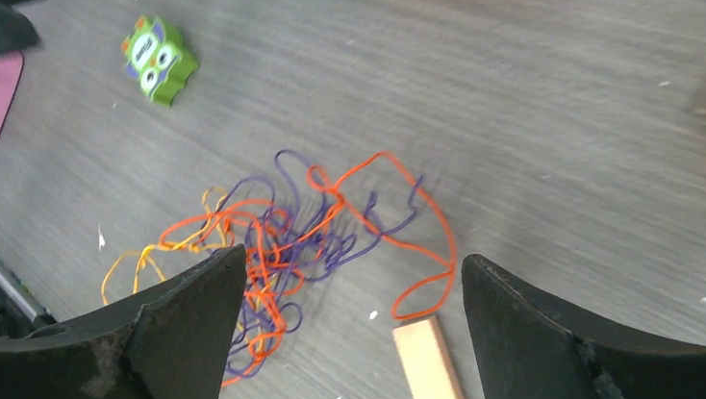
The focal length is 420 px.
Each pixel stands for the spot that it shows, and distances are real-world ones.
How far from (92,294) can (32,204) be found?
13.8 centimetres

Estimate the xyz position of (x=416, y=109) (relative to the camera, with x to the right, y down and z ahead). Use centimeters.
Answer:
(4.0, -5.7, 26.4)

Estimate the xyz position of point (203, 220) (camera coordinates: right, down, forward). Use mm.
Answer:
(-119, 17, 333)

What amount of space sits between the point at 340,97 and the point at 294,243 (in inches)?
4.13

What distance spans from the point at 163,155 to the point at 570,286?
0.33 metres

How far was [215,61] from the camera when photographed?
0.34 metres

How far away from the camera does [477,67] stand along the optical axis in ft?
0.82

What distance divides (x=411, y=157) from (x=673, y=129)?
13.7cm

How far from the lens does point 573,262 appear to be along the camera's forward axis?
218 mm

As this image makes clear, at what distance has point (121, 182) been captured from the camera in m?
0.38

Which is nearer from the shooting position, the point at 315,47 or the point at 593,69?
the point at 593,69

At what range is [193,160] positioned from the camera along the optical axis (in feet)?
1.13

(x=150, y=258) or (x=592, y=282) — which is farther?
(x=150, y=258)

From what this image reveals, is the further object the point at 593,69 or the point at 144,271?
the point at 144,271

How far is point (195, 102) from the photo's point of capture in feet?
1.14

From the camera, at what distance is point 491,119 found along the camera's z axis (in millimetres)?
243

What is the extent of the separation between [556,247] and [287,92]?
20.8 centimetres

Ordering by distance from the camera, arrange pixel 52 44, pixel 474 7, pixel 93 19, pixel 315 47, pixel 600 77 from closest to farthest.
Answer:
pixel 600 77 → pixel 474 7 → pixel 315 47 → pixel 93 19 → pixel 52 44

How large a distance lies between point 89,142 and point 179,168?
126mm

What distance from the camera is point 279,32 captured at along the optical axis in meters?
0.32

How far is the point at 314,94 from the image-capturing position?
0.30 metres

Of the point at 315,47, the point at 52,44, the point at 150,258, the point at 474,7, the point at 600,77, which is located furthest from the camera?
the point at 52,44

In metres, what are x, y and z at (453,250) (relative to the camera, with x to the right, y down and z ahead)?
(0.060, 0.030, 0.245)
